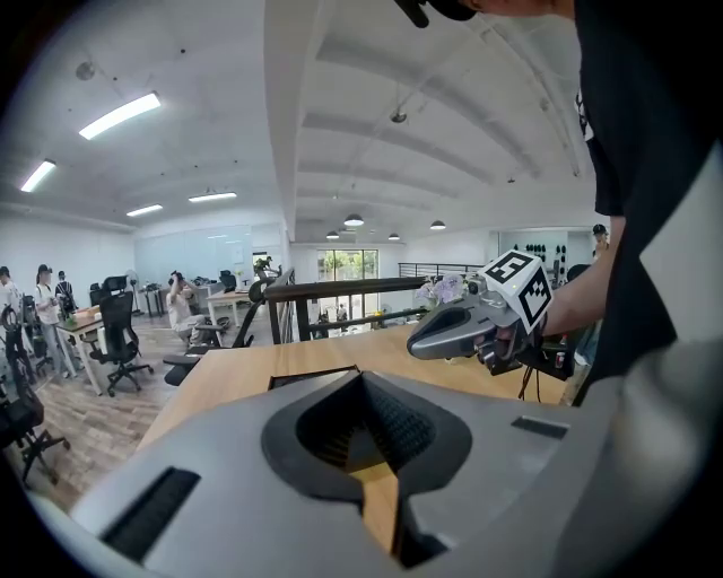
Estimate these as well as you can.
**Question:** I'd like the distance from the camera to point (342, 167). (in centimetres)
**Answer:** ~382 cm.

**Question:** Quick one: depth of point (401, 233)? (in centimetres)
**Answer:** ~700 cm.

**Question:** Could you tell me how far apart point (453, 210) and point (401, 233) really are? (in centimetres)
**Answer:** ~228 cm.

**Question:** Given 200 cm, is point (453, 210) nearer the camera than that?
**Answer:** No.

**Question:** What's the distance to point (330, 263) from the camera position? (in centimetres)
**Answer:** ~655 cm.

**Question:** Please report how much more distance separates the camera from point (242, 221) than from point (505, 332). (in centimetres)
**Answer:** ~409 cm.

**Question:** If I'm looking through this camera, how far away is point (494, 209)? (in centimetres)
**Answer:** ~459 cm.

